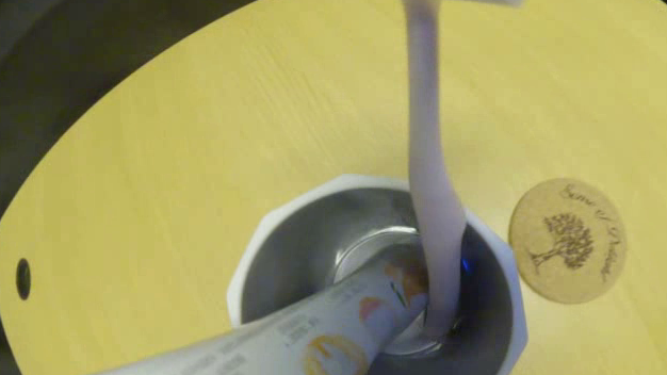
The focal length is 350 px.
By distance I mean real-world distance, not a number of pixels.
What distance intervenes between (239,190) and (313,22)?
21.0cm

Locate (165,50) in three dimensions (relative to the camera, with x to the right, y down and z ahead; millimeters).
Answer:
(-225, -206, 370)

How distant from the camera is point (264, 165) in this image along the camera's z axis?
0.254 m

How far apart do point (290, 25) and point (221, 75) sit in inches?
3.60

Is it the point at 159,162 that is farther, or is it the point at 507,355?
the point at 159,162

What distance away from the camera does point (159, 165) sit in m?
0.284

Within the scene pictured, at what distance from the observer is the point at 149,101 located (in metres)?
0.330

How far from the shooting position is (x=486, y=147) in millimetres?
219

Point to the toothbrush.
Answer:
[433,168]

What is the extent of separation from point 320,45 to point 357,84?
75 mm

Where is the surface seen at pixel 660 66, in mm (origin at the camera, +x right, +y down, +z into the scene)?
(319, -171, 211)

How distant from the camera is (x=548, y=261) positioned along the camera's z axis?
0.583 feet

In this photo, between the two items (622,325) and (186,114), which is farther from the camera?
(186,114)

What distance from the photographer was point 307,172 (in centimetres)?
24.4

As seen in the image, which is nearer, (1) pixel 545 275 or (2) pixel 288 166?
(1) pixel 545 275

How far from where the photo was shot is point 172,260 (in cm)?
24.2

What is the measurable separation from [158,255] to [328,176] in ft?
0.510

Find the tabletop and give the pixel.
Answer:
(177, 168)

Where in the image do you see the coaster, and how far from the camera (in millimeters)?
(568,240), 179 millimeters

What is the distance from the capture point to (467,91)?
241 mm
